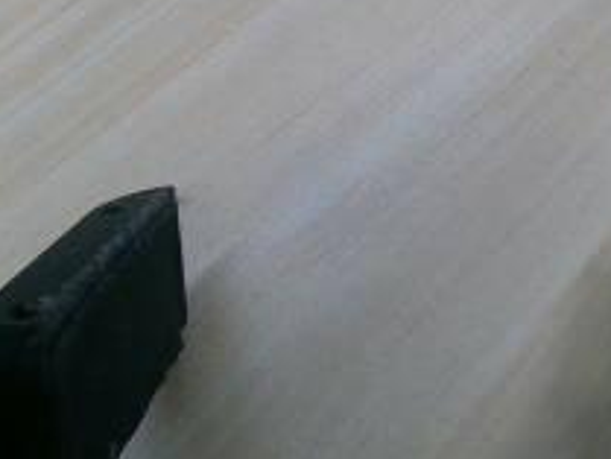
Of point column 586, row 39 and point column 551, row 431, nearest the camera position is point column 551, row 431.
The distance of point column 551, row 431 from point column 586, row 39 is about 7.8 centimetres.
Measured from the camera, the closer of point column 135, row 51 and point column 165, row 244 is point column 165, row 244.
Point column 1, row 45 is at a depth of 13.5 centimetres.
